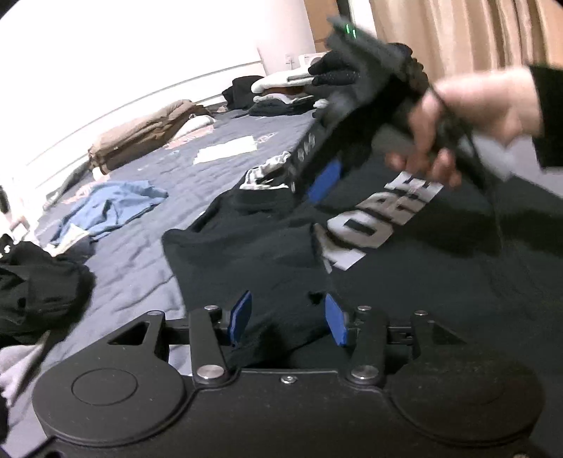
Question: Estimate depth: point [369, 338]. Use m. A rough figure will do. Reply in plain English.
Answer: In this image, the depth of point [369, 338] is roughly 0.08 m.

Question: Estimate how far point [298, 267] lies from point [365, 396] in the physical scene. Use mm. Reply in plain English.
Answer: Point [298, 267] lies at a distance from point [365, 396] of about 193 mm.

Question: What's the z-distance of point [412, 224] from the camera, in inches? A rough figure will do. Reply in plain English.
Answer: Looking through the camera, point [412, 224] is about 11 in away.

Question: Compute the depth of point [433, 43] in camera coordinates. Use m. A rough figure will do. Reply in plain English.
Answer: Looking through the camera, point [433, 43] is about 1.06 m away.

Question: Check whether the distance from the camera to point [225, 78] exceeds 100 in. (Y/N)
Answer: N

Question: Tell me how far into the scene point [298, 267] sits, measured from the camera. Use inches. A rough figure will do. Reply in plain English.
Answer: Along the camera's viewing axis, point [298, 267] is 10 in out.

